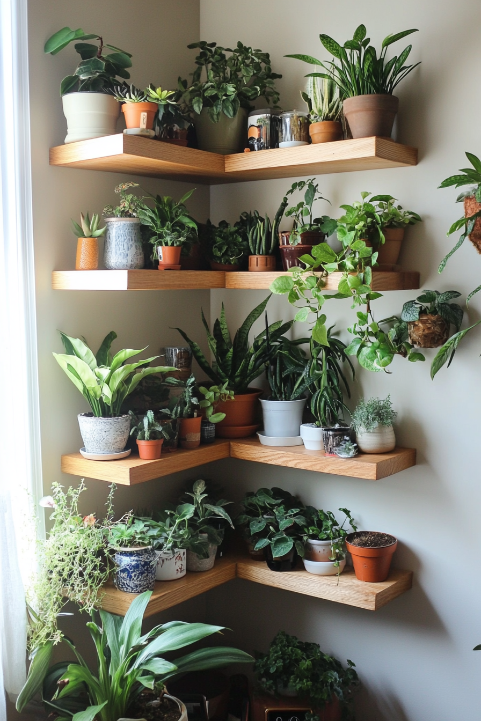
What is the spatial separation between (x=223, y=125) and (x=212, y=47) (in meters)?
0.43

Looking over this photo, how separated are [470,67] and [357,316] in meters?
0.83

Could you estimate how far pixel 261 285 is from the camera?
92.2 inches

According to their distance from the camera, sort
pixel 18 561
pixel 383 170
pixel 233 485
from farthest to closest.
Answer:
1. pixel 233 485
2. pixel 383 170
3. pixel 18 561

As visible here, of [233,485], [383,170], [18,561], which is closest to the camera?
[18,561]

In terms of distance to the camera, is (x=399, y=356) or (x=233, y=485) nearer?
(x=399, y=356)

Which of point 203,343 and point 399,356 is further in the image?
point 203,343

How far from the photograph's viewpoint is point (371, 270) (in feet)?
6.96

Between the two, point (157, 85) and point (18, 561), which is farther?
point (157, 85)

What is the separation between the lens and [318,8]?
2.43m

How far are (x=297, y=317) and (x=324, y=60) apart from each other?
93 cm

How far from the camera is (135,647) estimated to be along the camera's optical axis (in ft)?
6.43

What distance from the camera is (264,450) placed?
95.5 inches

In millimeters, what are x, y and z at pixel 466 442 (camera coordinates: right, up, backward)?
(724, -264, -2238)

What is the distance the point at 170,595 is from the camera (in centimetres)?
220

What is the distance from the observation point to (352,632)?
8.33 feet

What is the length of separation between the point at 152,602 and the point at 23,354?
85cm

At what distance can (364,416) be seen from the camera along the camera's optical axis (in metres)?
2.28

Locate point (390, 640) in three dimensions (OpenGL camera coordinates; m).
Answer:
(0.52, -0.98, -2.45)

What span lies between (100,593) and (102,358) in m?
0.74

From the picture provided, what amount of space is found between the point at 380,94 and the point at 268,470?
4.65 feet

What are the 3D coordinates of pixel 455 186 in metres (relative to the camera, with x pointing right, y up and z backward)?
(0.67, 0.55, -2.19)

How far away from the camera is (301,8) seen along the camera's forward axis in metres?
2.47
